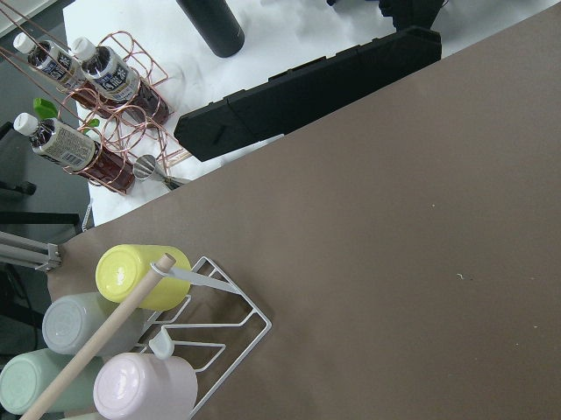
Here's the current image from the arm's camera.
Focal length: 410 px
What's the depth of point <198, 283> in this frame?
Looks like 16.5 in.

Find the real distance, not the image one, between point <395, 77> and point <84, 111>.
23.8 in or so.

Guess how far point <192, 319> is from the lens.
Its depth is about 20.9 in.

